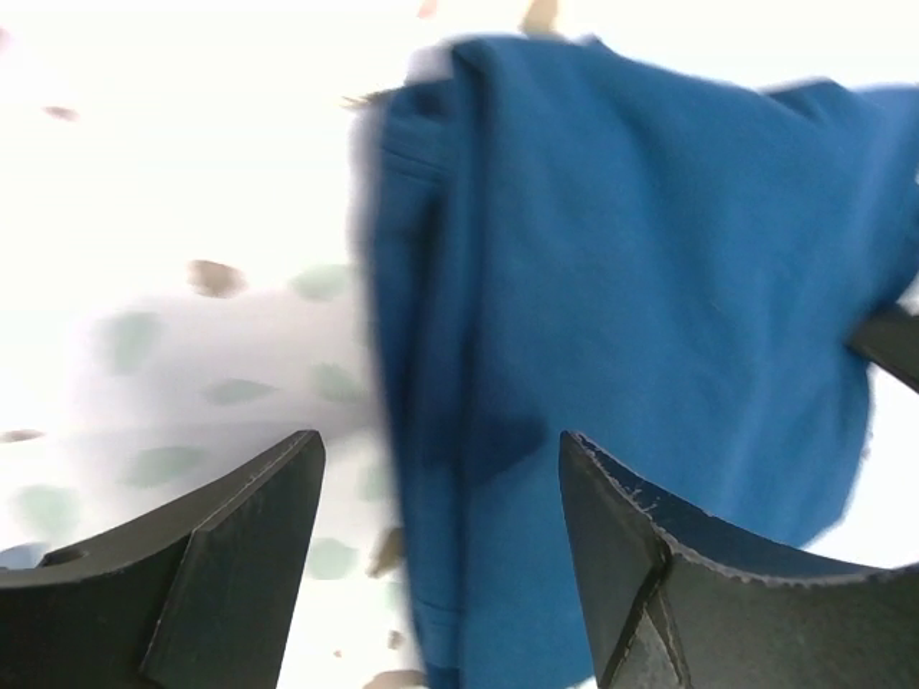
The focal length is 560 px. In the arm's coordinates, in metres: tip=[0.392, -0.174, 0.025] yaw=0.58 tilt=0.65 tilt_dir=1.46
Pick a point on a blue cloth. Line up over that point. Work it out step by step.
Blue cloth: at (629, 254)
Where the gripper would land: (432, 434)
Error right in the image ≈ 0.058 m
Error up in the image ≈ 0.045 m
Image right, in the arm's axes = (cos(yaw), sin(yaw)) = (cos(0.58), sin(0.58)) = (0.836, 0.548)
Image up, in the arm's axes = (-sin(yaw), cos(yaw)) = (-0.548, 0.836)
Move = error right * image right + error up * image up = 0.058 * (0.836, 0.548) + 0.045 * (-0.548, 0.836) = (0.024, 0.069) m
Target = tip + move = (0.392, -0.174) + (0.024, 0.069) = (0.416, -0.105) m
Distance to move = sqrt(0.024^2 + 0.069^2) = 0.073 m
Lined up before the move (within 0.02 m)? 0.073 >= 0.02, so no
